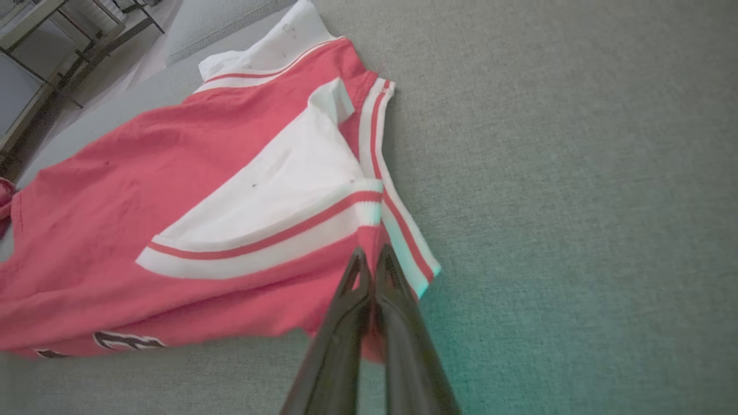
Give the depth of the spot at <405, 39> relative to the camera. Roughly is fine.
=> 0.21 m.
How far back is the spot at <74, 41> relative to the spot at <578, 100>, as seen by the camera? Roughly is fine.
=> 1.86 m.
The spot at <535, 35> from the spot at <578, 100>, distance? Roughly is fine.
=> 0.06 m.
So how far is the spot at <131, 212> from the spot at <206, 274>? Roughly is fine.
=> 0.14 m.
